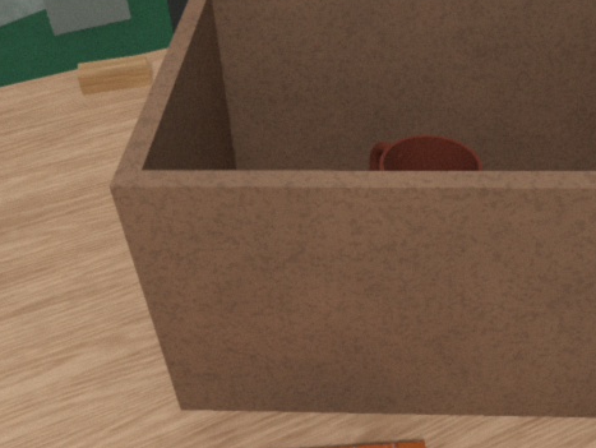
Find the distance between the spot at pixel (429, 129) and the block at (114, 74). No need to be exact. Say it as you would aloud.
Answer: four hundred twenty-six millimetres
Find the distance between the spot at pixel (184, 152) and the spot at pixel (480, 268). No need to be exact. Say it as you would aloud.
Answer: two hundred ten millimetres
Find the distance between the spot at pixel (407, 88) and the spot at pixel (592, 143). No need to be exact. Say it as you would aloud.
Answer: one hundred eighty-seven millimetres
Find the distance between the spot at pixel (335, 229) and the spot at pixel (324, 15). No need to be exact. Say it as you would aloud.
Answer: two hundred forty-seven millimetres
